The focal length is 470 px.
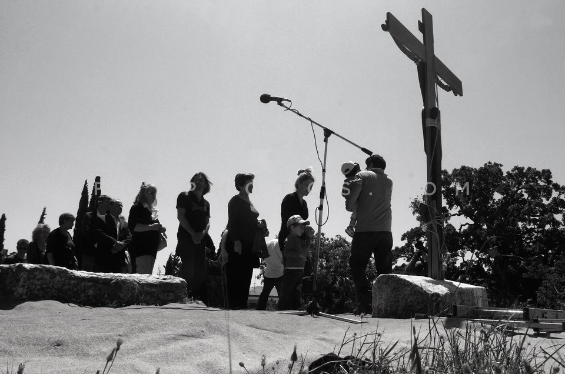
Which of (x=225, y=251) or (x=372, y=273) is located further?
(x=372, y=273)

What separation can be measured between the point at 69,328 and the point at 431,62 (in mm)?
4859

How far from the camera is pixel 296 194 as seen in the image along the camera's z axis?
5.72 meters

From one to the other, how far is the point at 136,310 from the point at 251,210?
75.9 inches

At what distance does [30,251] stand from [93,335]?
454 centimetres

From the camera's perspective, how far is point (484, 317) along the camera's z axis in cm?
345

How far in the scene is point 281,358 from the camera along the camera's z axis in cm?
206

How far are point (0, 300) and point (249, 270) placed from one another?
237cm

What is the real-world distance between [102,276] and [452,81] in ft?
16.0

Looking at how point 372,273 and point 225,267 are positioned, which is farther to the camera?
point 372,273

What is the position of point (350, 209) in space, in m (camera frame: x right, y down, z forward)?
(0.71, 0.23, 4.95)

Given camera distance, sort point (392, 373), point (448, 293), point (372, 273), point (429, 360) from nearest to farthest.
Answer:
1. point (392, 373)
2. point (429, 360)
3. point (448, 293)
4. point (372, 273)

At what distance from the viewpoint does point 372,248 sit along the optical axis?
191 inches

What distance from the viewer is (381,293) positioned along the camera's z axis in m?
4.35

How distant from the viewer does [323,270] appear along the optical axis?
34.6 metres

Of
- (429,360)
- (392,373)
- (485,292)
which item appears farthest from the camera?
(485,292)

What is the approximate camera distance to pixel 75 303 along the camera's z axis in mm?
4301

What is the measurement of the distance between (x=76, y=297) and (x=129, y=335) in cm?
244

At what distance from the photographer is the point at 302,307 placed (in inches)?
212

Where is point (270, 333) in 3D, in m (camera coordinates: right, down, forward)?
(-0.07, 0.81, 2.59)

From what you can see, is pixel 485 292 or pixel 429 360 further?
pixel 485 292

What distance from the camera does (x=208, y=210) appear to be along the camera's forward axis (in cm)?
572

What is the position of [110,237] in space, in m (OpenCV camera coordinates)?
(-2.08, 0.61, 5.68)
